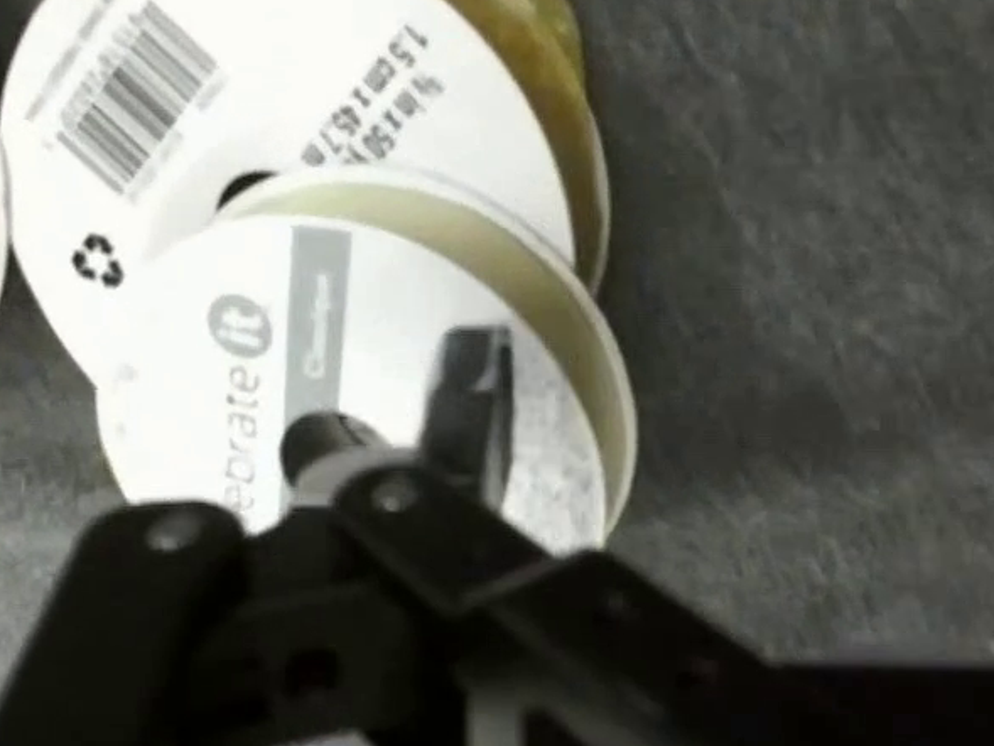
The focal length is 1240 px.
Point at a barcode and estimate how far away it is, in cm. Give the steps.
Position in the image: (130, 100)
Edge pixels: (97, 71), (174, 125)
Apparent span = √((174 − 97)² + (125 − 71)²) = 94 px
Actual span ≈ 1.4 cm
Distance from the camera = focal length × actual span ÷ apparent span = 1240 × 1.4 ÷ 94 = 18.5 cm
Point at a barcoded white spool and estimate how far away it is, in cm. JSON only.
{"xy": [243, 53], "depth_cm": 17.5}
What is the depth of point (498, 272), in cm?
16.2
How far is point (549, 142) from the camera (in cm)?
17.5
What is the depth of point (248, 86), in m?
0.177
